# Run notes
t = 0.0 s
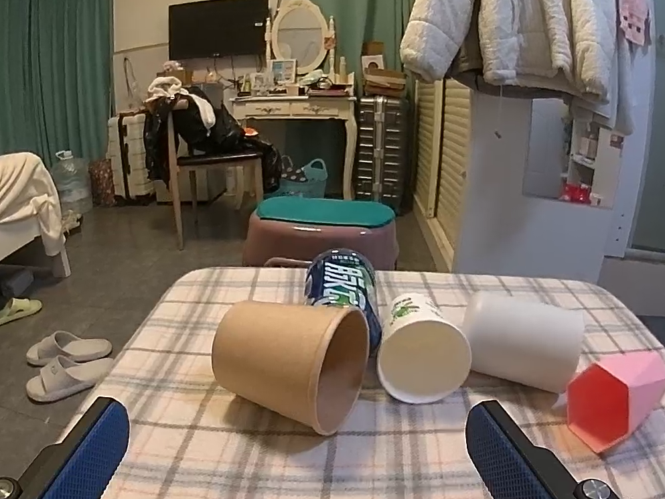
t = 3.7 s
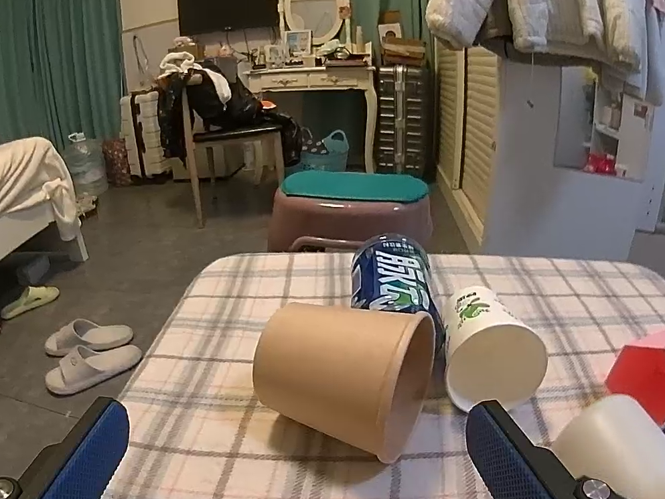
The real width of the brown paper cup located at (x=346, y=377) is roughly 0.074 metres.
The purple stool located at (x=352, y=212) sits 0.770 metres from the camera.
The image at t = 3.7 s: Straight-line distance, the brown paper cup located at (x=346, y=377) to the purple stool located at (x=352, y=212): 0.600 metres.
